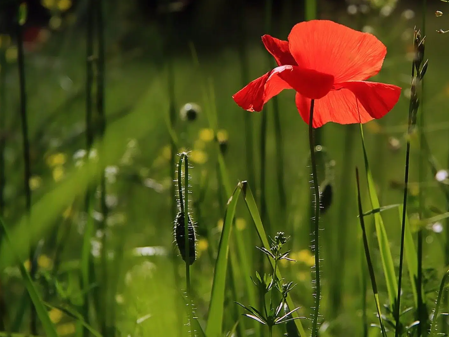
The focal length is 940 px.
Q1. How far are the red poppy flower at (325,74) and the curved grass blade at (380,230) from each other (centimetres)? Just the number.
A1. 8.3

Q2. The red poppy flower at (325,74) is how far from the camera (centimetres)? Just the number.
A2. 38.8

